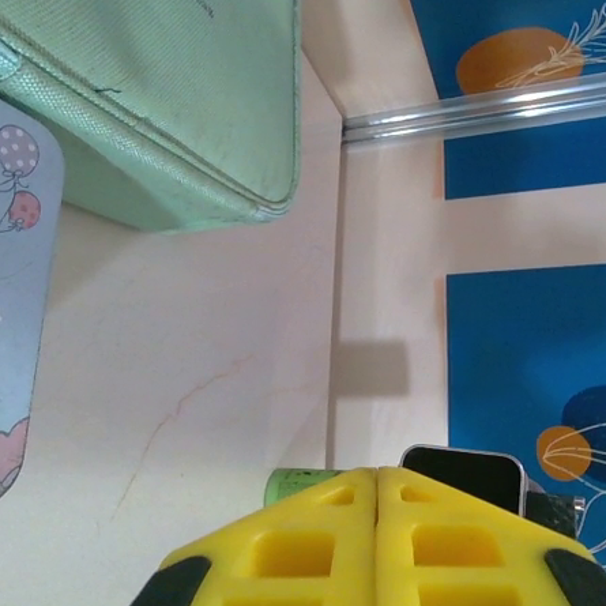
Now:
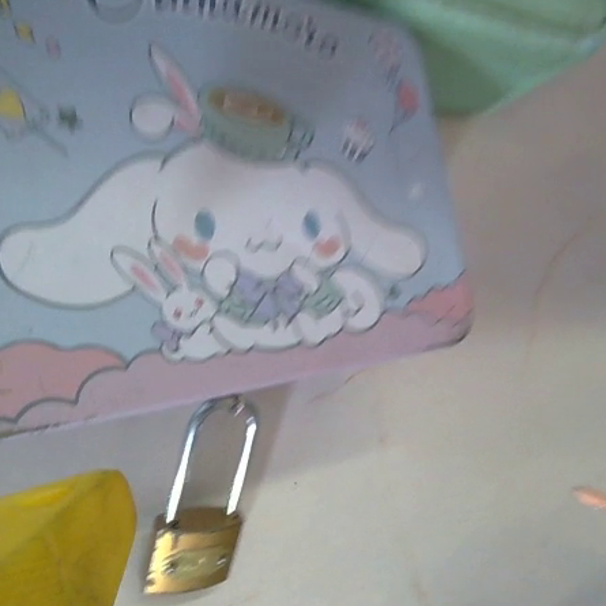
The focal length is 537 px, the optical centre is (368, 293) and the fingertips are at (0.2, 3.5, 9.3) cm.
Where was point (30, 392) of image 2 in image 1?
out of view
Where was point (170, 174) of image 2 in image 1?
out of view
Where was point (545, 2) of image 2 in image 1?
[228, 166]
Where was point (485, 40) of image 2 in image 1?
[158, 176]
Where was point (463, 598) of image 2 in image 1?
out of view
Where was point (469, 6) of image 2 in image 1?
[143, 142]
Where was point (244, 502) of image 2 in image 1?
out of view
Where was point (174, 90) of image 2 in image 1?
out of view
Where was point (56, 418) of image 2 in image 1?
out of view
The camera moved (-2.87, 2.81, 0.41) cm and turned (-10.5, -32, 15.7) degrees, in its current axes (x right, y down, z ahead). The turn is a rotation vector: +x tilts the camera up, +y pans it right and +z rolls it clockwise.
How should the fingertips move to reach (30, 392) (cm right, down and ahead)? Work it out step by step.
In image 1: out of view, so can't triangulate
Estimated depth ≈ 11.4 cm
Right of the camera = (x − centre x) × depth ÷ focal length = (30 − 368) × 11.4 ÷ 537 = -7.2 cm
Down from the camera = (y − centre y) × depth ÷ focal length = (392 − 293) × 11.4 ÷ 537 = 2.1 cm
Offset = (right, down, depth) − fingertips = (-7.2, 2.1, 11.4) − (0.2, 3.5, 9.3) = (-7.4, -1.4, 2.1) cm
Between the fingers? no
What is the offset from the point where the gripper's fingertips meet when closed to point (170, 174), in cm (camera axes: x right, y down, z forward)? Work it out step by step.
In image 1: out of view, so can't triangulate
Estimated depth ≈ 14.2 cm
Right of the camera = (x − centre x) × depth ÷ focal length = (170 − 368) × 14.2 ÷ 537 = -5.2 cm
Down from the camera = (y − centre y) × depth ÷ focal length = (174 − 293) × 14.2 ÷ 537 = -3.1 cm
Offset = (right, down, depth) − fingertips = (-5.2, -3.1, 14.2) − (0.2, 3.5, 9.3) = (-5.4, -6.6, 4.9) cm
Between the fingers? no
